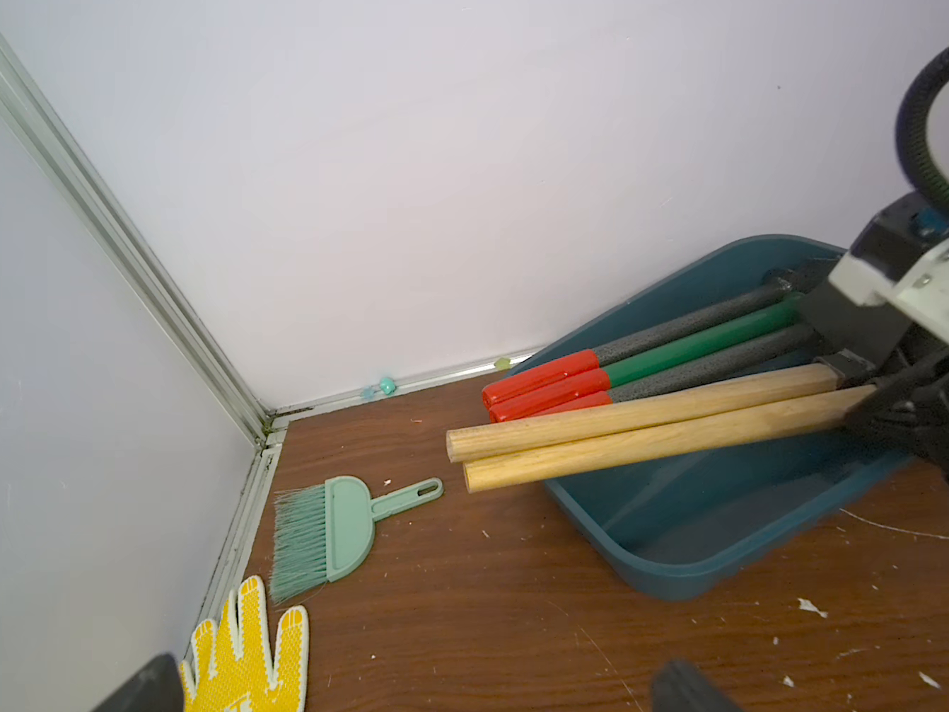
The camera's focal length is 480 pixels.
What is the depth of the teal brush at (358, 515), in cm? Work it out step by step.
True size ≈ 18.9 cm
Opposite edges: (273, 551), (441, 482)
Apparent size = sqrt((441 - 273)^2 + (551 - 482)^2) = 182 px
Distance = focal length * true size / apparent size = 480 * 18.9 / 182 = 49.8 cm
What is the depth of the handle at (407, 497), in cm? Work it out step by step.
True size ≈ 7.7 cm
Opposite edges: (371, 511), (442, 485)
Apparent size = sqrt((442 - 371)^2 + (511 - 485)^2) = 76 px
Distance = focal length * true size / apparent size = 480 * 7.7 / 76 = 48.6 cm
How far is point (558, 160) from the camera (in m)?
0.465
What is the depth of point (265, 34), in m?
0.412
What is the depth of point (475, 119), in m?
0.446
